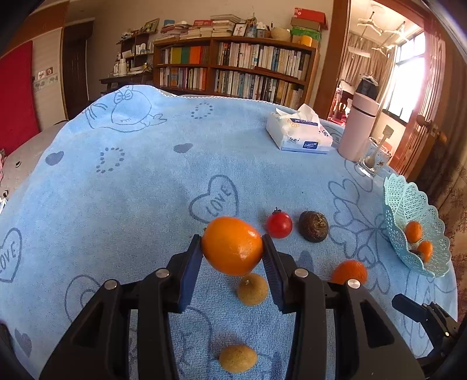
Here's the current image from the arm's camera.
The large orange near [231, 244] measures 1.5 inches across.
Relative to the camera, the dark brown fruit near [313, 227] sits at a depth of 7.2 inches.
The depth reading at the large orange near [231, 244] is 3.9 inches.
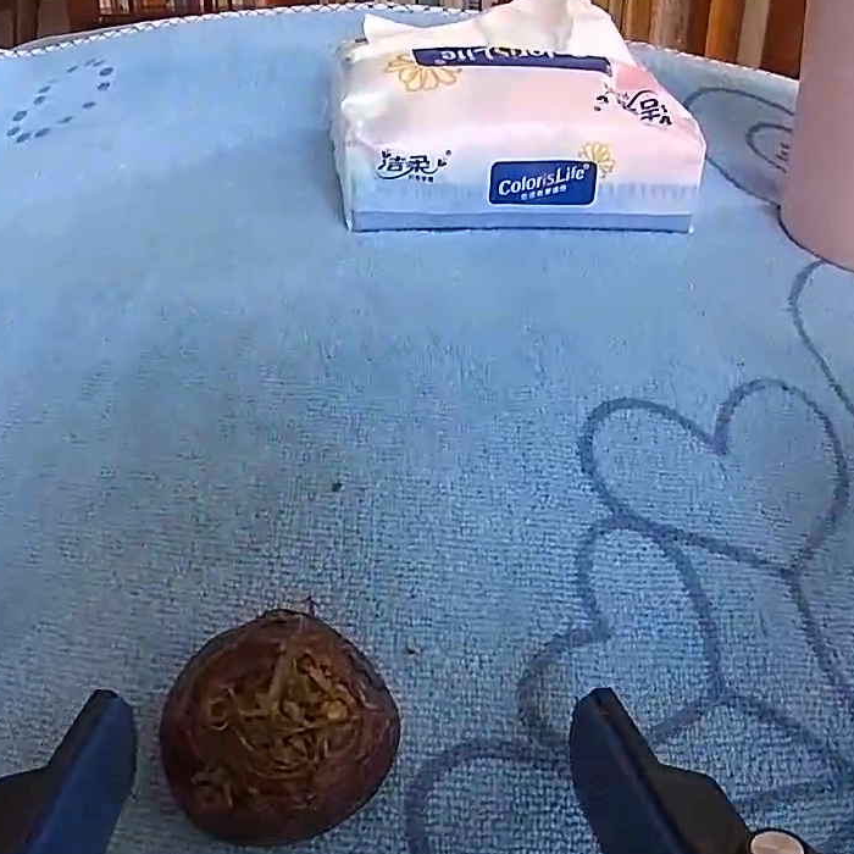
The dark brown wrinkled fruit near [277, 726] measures 1.5 inches across.
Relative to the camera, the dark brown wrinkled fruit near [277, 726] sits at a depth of 4.4 inches.
